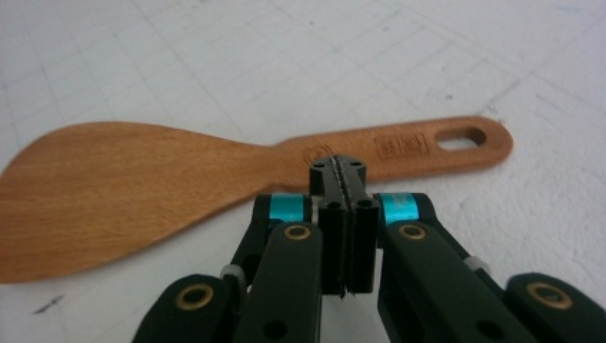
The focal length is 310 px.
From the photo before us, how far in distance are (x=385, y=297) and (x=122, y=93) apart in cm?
17.2

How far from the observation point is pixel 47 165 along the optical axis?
143mm

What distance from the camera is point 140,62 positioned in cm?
18.4

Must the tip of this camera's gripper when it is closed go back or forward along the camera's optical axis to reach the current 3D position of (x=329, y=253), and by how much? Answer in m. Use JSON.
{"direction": "back", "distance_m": 0.039}

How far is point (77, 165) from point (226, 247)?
8.4cm

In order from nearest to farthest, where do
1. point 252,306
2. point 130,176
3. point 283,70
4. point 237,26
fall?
point 252,306
point 130,176
point 283,70
point 237,26

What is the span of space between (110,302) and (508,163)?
15.9 centimetres

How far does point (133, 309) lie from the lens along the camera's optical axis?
11.0 centimetres

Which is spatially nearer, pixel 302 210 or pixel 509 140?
pixel 302 210

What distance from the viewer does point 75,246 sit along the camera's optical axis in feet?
0.40

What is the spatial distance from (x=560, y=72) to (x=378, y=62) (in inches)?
3.26

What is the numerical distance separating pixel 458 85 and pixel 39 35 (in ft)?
0.89

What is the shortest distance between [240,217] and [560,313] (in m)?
0.09

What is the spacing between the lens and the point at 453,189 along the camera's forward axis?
0.388ft

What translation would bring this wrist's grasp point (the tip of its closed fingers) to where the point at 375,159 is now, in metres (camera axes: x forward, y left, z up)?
(0.002, -0.018, 0.011)

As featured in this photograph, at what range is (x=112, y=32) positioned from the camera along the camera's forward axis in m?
0.20

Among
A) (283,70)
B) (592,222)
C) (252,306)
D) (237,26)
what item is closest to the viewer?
(252,306)

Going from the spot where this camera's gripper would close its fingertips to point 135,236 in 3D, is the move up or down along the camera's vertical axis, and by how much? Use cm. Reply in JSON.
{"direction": "down", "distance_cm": 1.9}

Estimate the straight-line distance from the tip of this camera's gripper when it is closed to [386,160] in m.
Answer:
0.03

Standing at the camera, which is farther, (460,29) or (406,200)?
(460,29)

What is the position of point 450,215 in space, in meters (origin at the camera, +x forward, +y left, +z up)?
(0.113, -0.054, -0.016)

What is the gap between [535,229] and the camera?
107 millimetres

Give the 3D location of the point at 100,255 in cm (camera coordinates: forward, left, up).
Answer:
(11.9, 7.8, -3.2)

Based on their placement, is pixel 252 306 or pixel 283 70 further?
pixel 283 70

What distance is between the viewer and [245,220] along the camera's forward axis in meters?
0.12

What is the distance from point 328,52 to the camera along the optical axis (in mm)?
168

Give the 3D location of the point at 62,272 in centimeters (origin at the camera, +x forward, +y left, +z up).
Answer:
(11.7, 9.2, -3.9)
